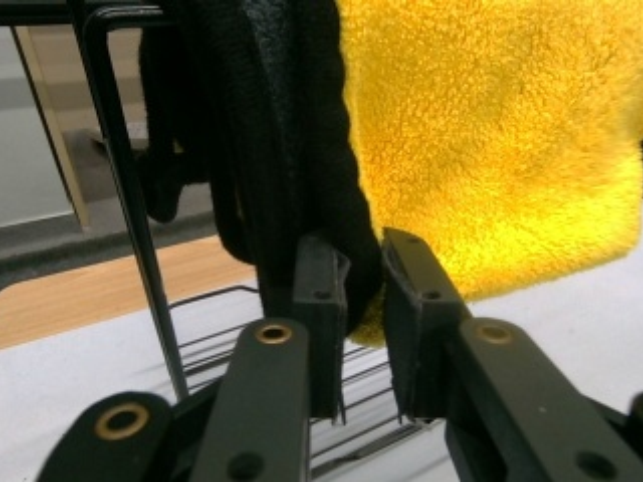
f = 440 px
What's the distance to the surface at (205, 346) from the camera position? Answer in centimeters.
About 34.1 cm.

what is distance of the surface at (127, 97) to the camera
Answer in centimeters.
About 124.8 cm.

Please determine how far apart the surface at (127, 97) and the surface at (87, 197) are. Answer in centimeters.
About 45.1 cm.

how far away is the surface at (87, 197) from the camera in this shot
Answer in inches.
About 59.3 in.

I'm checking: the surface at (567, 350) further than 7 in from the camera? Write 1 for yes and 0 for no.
1

